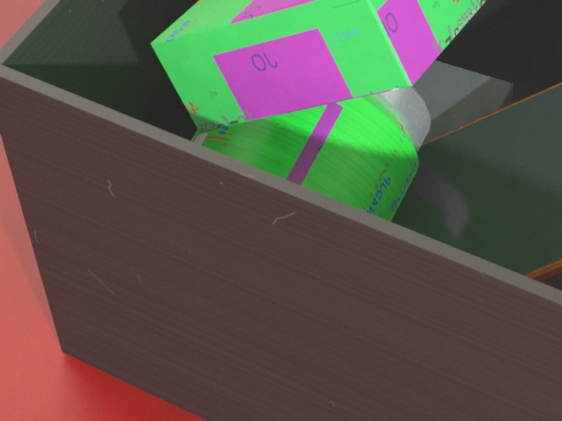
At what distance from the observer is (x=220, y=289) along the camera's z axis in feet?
1.811

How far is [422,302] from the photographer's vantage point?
49.2cm

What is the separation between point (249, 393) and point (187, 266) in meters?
0.071

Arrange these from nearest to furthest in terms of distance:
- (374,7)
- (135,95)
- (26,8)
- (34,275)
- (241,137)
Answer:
(374,7) → (241,137) → (135,95) → (34,275) → (26,8)

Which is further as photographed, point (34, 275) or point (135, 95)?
point (34, 275)

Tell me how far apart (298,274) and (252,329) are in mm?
51

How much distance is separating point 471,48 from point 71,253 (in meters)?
0.255

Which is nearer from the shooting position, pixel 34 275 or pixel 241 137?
pixel 241 137

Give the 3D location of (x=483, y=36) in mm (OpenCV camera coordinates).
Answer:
(98, -84, 760)

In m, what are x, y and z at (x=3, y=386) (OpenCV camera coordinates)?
(-0.115, 0.073, 0.652)

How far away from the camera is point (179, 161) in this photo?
50.6 cm

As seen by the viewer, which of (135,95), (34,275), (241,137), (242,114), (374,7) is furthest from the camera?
(34,275)

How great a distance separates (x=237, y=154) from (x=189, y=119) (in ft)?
0.325

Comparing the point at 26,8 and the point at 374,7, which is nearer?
the point at 374,7

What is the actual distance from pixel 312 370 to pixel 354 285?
0.212 feet

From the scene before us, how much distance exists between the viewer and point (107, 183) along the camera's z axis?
54.0 cm

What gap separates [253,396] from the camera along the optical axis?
599 millimetres

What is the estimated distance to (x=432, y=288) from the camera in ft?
1.586

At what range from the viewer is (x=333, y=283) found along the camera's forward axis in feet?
1.676

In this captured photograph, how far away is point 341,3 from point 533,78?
10.67 inches

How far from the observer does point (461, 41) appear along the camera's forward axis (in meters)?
0.758

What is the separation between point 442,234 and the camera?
0.637m

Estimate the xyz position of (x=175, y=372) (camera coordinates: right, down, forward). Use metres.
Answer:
(-0.041, 0.064, 0.618)
